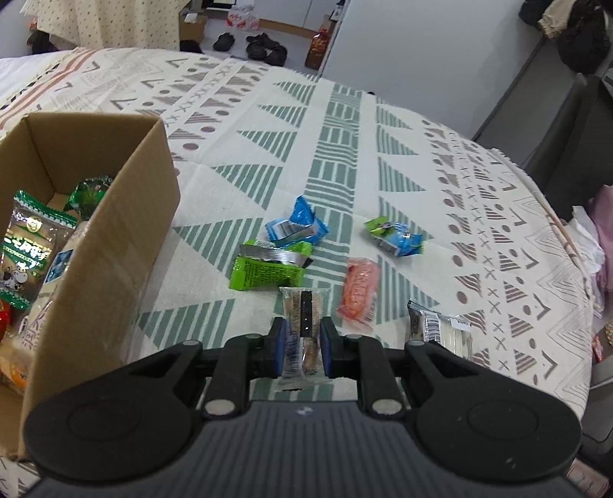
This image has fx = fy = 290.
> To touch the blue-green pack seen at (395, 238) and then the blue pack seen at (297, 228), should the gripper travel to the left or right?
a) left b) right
a) left
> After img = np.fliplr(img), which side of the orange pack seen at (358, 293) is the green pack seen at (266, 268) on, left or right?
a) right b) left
a) right
